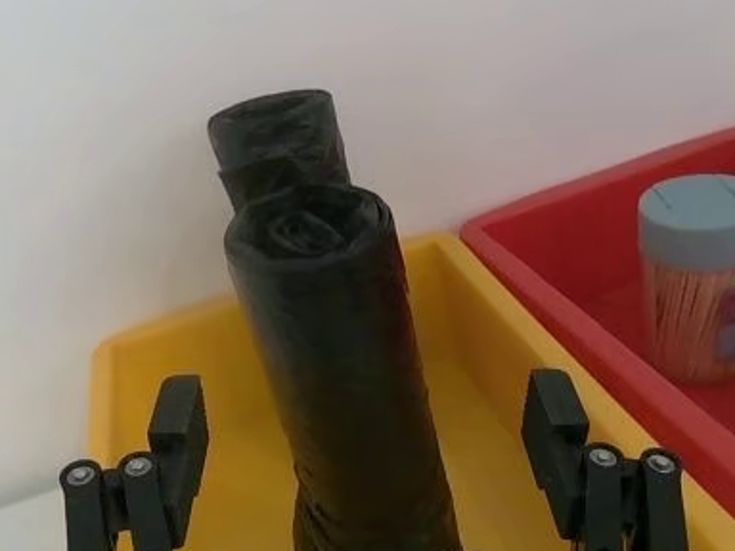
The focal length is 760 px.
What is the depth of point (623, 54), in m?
0.374
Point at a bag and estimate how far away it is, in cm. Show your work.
Pixel: (349, 362)
Edge pixels: (274, 391), (420, 360)
Span in pixels = sqrt((420 - 274)^2 + (391 - 360)^2) = 149 px
Actual span: about 3.9 cm
Depth = focal length * actual span / span in pixels = 760 * 3.9 / 149 = 19.9 cm
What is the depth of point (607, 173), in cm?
39.5
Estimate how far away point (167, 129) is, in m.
0.317
